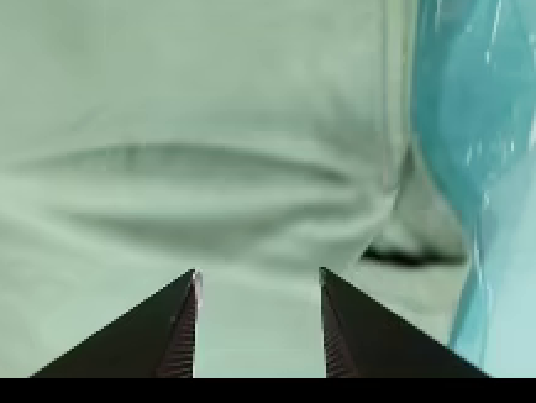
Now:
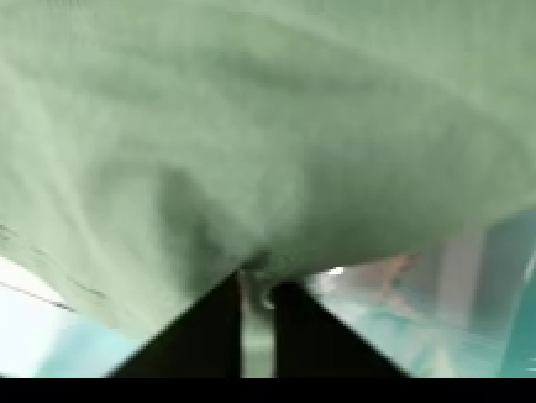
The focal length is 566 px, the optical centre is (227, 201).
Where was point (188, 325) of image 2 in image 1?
on the gripper
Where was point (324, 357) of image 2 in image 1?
on the gripper
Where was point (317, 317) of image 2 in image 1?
on the gripper
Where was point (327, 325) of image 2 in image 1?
on the gripper
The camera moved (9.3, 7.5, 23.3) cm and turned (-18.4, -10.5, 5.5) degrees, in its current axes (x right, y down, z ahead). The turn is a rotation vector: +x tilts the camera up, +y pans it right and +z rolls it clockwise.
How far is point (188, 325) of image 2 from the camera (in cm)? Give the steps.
Same point in image 1: it moves with the camera, so can't triangulate
Depth by eye ≈ 12.7 cm
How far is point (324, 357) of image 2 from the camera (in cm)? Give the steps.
Same point in image 1: it moves with the camera, so can't triangulate
Depth by eye ≈ 11.3 cm
